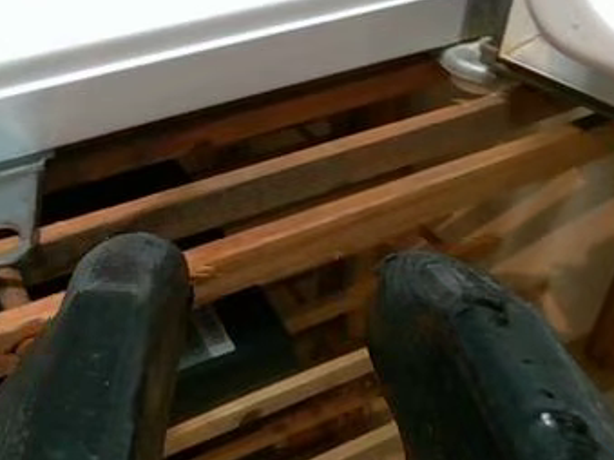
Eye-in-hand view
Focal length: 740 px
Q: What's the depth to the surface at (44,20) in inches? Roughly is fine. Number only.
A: 8
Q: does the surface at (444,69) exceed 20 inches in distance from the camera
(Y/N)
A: N
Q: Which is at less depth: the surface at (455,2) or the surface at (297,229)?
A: surface at (297,229)
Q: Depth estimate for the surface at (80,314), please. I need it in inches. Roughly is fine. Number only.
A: 3
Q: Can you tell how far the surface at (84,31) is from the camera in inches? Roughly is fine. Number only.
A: 8
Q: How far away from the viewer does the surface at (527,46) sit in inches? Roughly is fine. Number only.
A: 9
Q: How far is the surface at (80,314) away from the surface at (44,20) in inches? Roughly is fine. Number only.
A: 7
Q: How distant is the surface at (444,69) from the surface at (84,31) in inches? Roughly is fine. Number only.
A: 5
